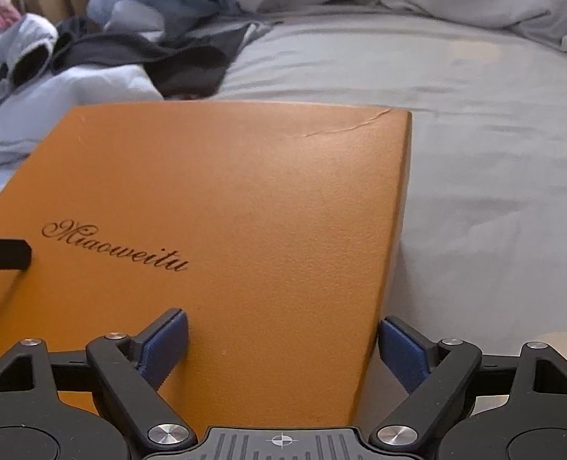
The camera sees point (279, 15) at a depth of 0.79 m.
The distance separating point (116, 145) and point (214, 204) is roughly 0.10 m.
The vector from point (489, 304) to point (437, 131) has a length of 0.23 m.
From the lens, point (489, 304) is about 0.25 m away.
Point (214, 204) appears at a camera distance of 0.18 m.
